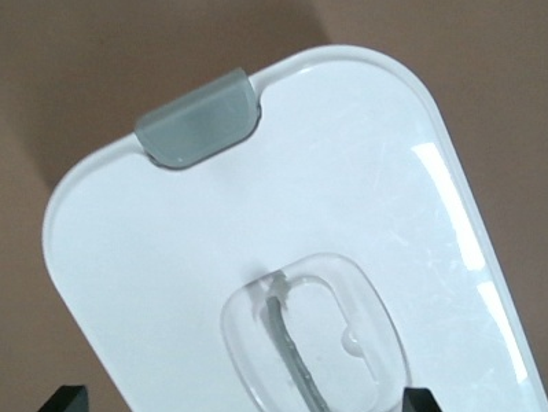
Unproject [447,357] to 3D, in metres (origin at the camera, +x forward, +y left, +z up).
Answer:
(0.324, -0.106, -0.093)

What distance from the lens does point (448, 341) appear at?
321 mm

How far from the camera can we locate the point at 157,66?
0.418 meters

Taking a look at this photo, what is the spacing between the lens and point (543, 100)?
43.9 centimetres

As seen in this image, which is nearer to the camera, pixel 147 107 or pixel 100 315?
pixel 100 315

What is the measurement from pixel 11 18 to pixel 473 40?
359 millimetres

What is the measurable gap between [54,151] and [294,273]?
0.786 ft

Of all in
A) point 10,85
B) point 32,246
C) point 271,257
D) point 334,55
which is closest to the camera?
point 334,55

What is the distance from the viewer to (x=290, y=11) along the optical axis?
41.3cm

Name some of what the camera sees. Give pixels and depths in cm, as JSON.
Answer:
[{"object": "lid", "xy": [166, 265], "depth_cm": 30.0}]

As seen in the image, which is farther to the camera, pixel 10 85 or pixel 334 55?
pixel 10 85

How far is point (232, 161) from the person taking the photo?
0.285m

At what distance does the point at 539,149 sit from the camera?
448mm

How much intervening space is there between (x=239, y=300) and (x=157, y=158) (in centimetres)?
9.4

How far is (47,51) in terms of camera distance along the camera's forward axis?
41.2 centimetres

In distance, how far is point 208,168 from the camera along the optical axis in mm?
285

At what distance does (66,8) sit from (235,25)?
12.8 centimetres

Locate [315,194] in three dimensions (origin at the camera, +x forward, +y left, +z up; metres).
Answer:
(0.294, -0.023, 0.006)
